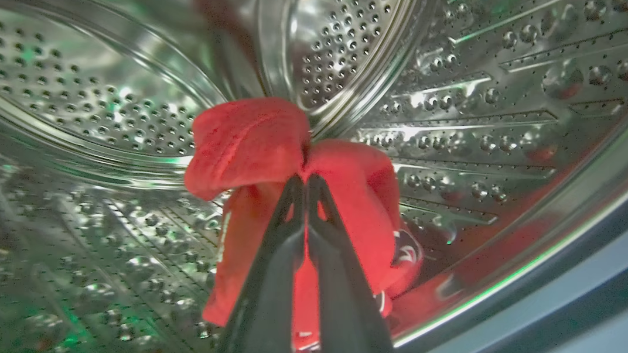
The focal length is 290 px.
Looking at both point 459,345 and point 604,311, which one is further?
point 459,345

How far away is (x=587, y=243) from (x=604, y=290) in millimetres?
22

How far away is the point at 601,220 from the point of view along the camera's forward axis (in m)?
0.14

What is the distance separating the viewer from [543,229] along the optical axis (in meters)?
0.16

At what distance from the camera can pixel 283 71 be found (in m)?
0.36

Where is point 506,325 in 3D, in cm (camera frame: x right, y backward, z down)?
(10.5, -15.8, 8.2)

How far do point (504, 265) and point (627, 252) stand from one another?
57 mm

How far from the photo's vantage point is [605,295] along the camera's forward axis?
0.423ft

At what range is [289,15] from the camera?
0.33m

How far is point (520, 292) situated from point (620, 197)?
0.222ft

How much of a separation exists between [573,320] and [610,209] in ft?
0.19

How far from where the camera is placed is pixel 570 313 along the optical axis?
139mm

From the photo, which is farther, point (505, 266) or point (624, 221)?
point (505, 266)

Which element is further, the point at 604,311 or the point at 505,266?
the point at 505,266

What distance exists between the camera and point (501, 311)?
0.533 feet

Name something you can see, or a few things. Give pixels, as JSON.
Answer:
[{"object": "steel drum", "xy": [86, 98]}, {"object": "red garment", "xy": [244, 140]}]

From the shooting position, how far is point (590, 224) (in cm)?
14.0

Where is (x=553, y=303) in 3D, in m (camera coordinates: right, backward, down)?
(0.122, -0.146, 0.065)
